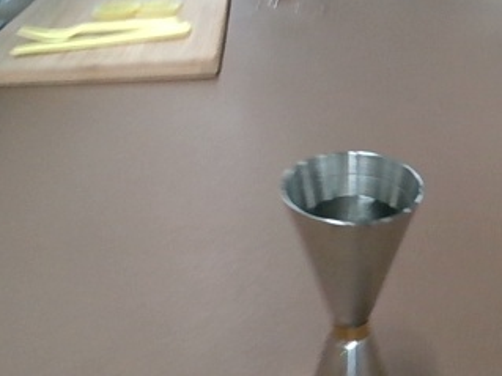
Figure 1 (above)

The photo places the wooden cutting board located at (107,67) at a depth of 60.2 cm.
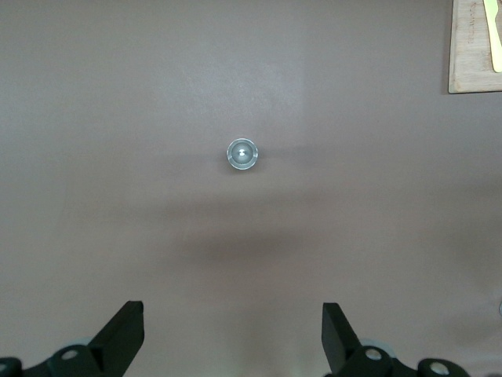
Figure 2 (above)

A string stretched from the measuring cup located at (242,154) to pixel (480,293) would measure 62.0 cm.
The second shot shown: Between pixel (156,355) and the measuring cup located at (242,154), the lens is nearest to the measuring cup located at (242,154).
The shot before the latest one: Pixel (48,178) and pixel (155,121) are 10.6 cm apart.
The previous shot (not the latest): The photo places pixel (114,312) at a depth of 32.9 cm.
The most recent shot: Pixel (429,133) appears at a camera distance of 59.3 cm.
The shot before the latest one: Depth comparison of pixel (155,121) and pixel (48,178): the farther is pixel (155,121).
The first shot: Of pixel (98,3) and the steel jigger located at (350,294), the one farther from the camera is pixel (98,3).
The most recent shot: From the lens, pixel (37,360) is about 65.3 cm away.
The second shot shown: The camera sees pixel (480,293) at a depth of 66.9 cm.
